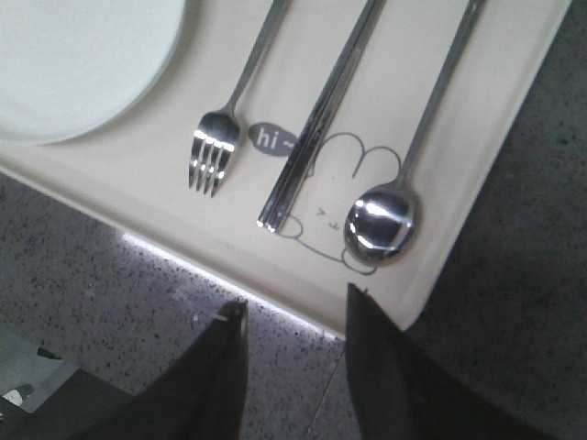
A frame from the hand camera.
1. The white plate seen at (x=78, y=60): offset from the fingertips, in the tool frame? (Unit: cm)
Measured from the fingertips in the gripper's frame, the white plate seen at (x=78, y=60) lies 13.4 cm left, 5.9 cm up and 19.2 cm forward.
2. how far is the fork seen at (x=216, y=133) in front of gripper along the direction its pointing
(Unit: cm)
Around 15.1 cm to go.
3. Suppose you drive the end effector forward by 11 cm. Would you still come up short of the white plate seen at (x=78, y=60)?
Yep
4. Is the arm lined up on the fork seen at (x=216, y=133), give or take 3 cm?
Nope
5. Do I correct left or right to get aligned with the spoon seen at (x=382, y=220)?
Right, that's it.
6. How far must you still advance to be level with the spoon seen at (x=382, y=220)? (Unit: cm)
Roughly 13.0 cm ahead of the tips.
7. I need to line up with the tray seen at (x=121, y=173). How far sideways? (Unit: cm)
Roughly 10.6 cm left for the tray seen at (x=121, y=173).
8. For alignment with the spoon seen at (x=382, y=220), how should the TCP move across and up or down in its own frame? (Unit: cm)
To center the spoon seen at (x=382, y=220) on the tool axis, the gripper moves 4.6 cm right and 2.1 cm down.
